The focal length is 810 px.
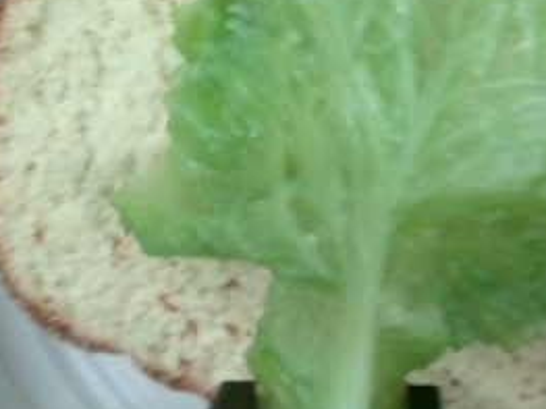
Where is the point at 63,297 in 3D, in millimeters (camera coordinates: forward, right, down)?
(195, -47, 21)

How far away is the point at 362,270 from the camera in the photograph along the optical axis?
133 mm

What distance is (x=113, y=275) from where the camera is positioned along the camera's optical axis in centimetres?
19.2

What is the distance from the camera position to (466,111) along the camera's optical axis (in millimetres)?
129

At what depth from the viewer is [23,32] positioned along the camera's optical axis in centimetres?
19.0

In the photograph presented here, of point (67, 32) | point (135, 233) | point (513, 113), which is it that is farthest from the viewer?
point (67, 32)

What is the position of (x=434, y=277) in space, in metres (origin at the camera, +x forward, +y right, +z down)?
(0.138, 0.028, 0.013)

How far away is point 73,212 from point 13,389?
46 mm

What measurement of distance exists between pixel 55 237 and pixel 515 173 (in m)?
0.111

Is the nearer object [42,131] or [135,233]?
[135,233]

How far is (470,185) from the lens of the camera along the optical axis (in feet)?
0.422

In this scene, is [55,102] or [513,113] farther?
[55,102]

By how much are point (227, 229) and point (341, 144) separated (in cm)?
2.7

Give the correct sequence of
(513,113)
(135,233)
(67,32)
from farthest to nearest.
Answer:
(67,32)
(135,233)
(513,113)

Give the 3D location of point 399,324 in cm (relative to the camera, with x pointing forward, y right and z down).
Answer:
(13.5, 2.1, 2.0)

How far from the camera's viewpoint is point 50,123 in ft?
0.625

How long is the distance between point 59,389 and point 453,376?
97 millimetres

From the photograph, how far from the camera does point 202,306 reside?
190 mm

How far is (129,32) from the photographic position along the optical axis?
0.184m

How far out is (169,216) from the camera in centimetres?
15.2

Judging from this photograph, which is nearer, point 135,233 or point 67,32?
point 135,233
